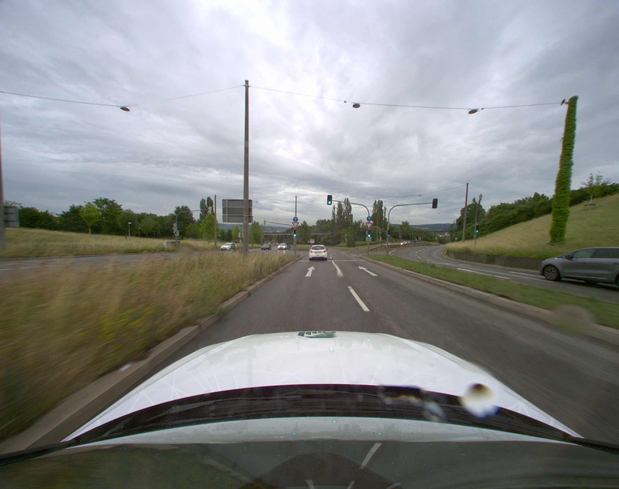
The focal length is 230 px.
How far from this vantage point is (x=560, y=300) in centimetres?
514

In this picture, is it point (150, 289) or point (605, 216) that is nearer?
point (150, 289)

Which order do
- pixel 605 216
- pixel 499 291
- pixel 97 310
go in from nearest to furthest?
pixel 97 310, pixel 499 291, pixel 605 216

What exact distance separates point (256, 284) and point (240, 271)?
1.33 meters

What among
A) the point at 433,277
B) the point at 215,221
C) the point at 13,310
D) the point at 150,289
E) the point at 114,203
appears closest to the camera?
the point at 13,310

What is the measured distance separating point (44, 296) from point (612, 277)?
1619 cm

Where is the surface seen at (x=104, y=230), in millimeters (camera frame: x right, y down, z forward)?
(-61470, -3805, 68062)

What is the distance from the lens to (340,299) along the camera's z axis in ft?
21.0

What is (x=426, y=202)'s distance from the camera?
25587 millimetres

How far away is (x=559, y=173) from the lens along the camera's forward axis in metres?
16.4

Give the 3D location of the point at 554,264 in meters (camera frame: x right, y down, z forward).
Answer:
(11.19, 1.00, 10.77)

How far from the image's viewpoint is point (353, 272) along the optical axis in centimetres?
1242

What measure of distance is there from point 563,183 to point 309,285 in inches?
788

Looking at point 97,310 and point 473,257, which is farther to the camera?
point 473,257

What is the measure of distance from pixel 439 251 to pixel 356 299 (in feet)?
156

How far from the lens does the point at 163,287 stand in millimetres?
4903

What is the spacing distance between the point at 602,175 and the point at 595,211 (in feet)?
19.2

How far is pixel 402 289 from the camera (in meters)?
7.61

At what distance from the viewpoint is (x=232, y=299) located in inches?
233

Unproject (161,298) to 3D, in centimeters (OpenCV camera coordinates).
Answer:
(-289, 104, 439)

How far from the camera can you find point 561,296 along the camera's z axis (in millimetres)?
5775

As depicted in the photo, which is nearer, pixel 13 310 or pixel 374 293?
pixel 13 310

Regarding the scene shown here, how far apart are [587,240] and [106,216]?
314 ft
